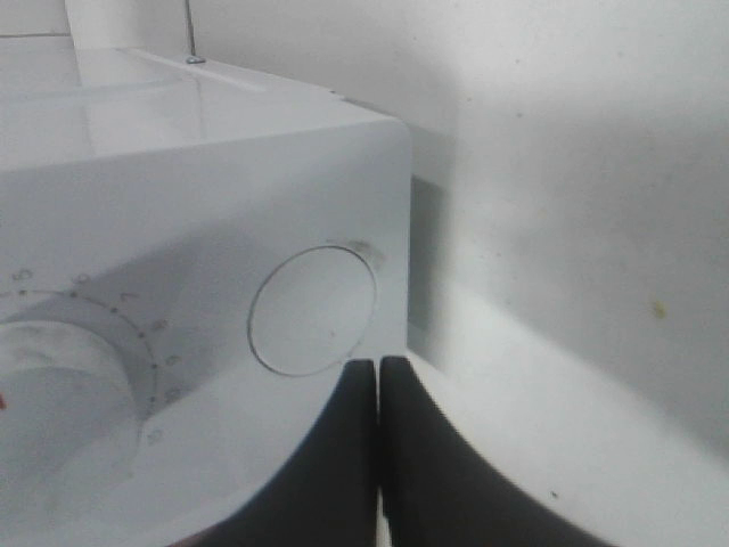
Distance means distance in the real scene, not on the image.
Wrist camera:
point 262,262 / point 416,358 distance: 3 inches
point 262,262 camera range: 5 inches
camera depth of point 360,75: 7 inches
